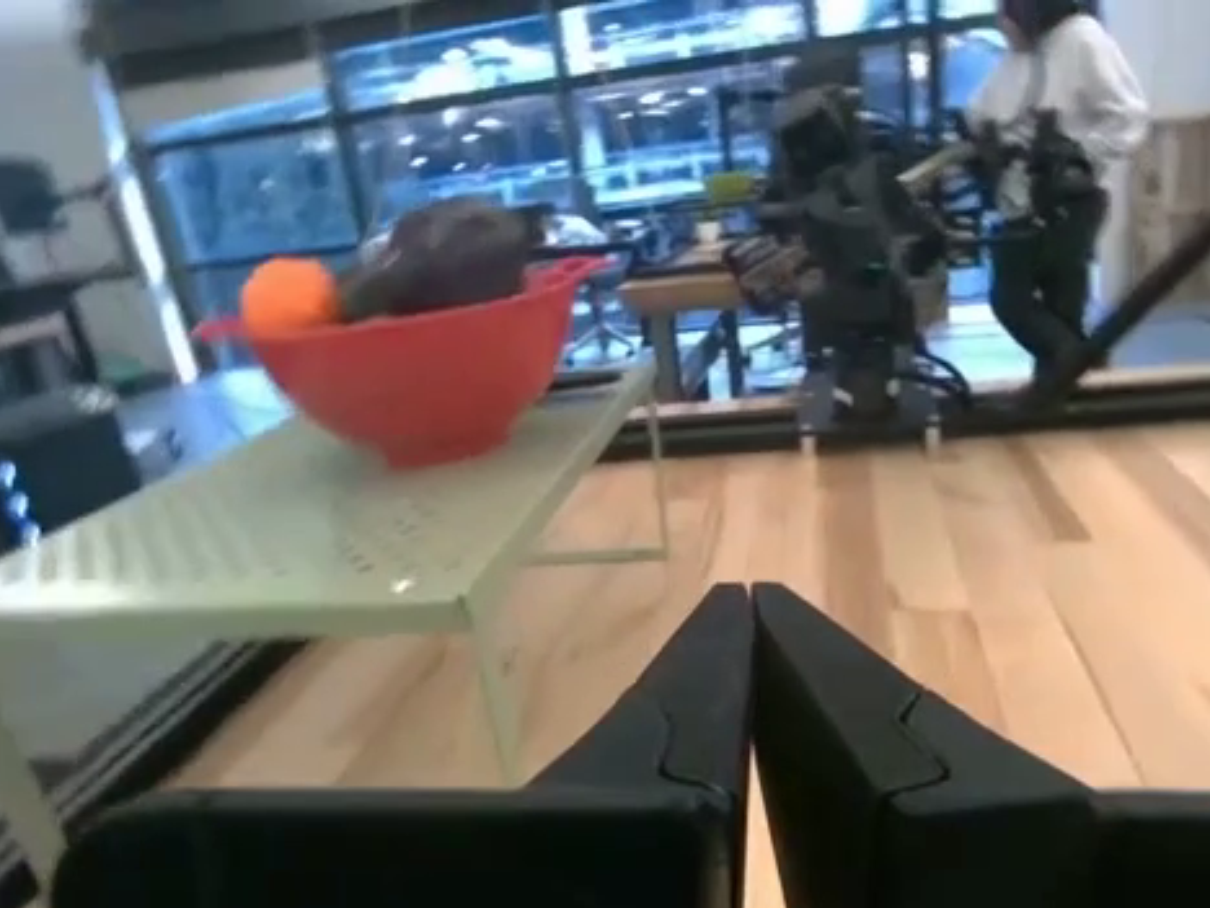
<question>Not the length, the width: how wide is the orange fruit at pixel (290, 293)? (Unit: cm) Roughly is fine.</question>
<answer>4 cm.</answer>
